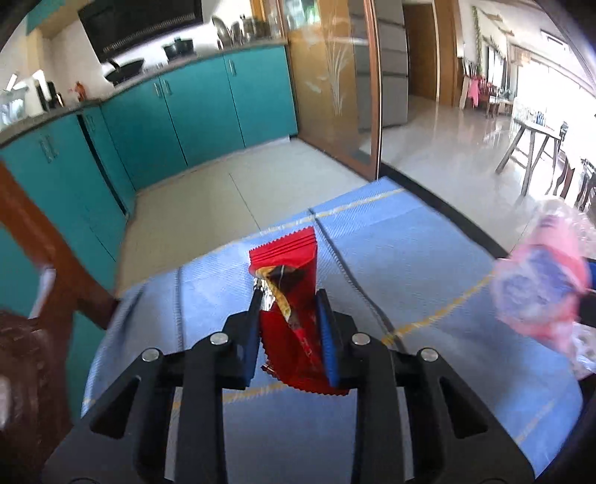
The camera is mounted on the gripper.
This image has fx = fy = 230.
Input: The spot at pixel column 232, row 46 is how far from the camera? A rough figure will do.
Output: 103 centimetres
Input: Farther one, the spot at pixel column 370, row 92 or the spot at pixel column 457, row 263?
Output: The spot at pixel column 370, row 92
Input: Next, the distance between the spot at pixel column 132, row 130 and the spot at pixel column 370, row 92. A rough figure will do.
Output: 137 centimetres
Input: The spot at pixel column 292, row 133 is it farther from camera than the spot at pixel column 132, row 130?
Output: Yes
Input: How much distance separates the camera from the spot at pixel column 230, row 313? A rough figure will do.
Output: 18 centimetres
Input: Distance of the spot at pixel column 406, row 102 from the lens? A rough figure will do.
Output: 160 centimetres
